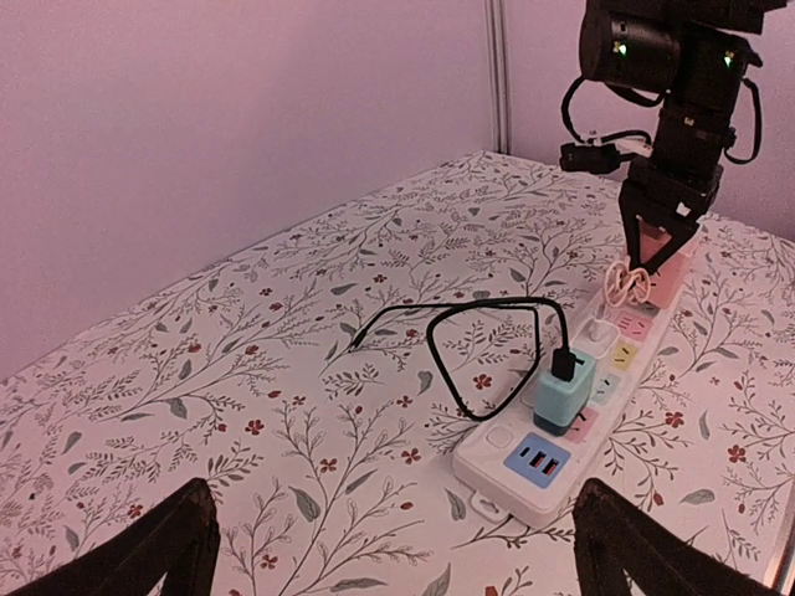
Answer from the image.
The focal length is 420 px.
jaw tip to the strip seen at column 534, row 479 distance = 18.0cm
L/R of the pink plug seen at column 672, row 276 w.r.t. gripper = Right
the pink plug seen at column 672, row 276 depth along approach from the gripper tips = 21.5cm
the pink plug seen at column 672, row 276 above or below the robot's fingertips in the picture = Above
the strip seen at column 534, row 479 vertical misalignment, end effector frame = 11.8cm down
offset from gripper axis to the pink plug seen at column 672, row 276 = 23.0cm to the right / 2.7cm down
